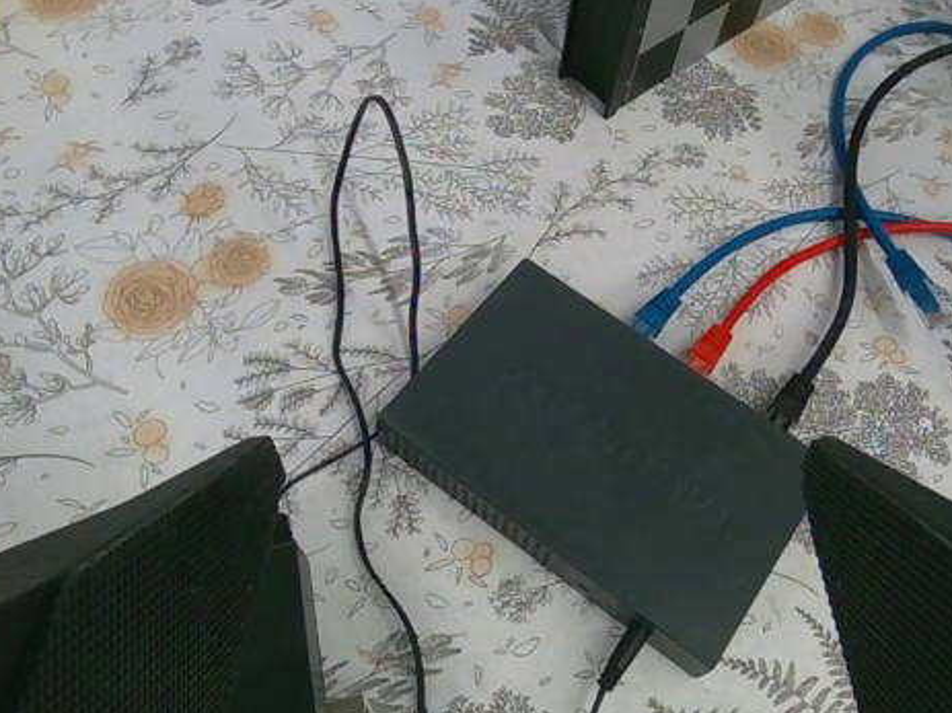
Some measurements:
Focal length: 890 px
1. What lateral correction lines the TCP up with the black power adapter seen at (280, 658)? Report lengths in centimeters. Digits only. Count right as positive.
-9.1
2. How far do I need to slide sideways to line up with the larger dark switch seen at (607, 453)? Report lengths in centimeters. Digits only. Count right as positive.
+2.2
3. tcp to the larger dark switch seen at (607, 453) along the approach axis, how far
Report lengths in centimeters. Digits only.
11.0
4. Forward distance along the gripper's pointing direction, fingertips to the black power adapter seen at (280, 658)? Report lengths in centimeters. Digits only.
2.5
